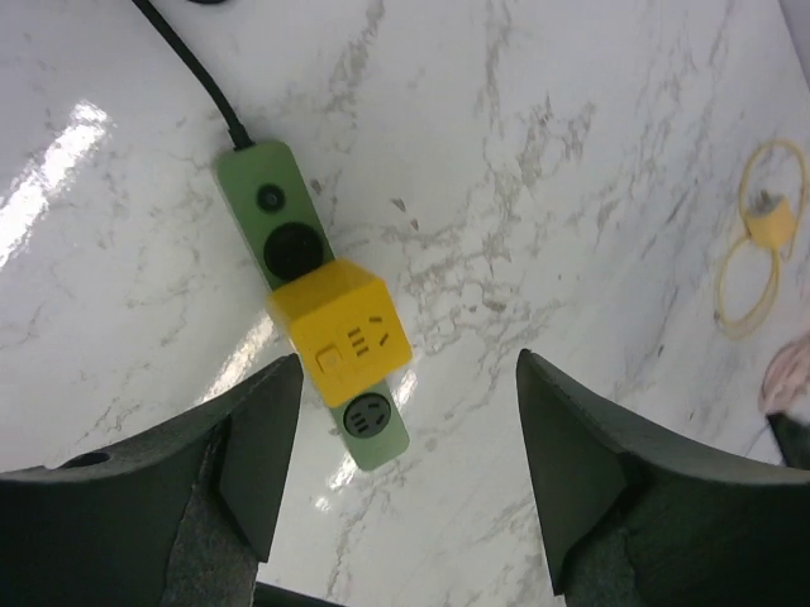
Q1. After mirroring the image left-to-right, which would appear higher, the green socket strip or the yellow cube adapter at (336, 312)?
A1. the green socket strip

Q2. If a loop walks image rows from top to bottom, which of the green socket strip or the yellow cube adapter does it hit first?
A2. the green socket strip

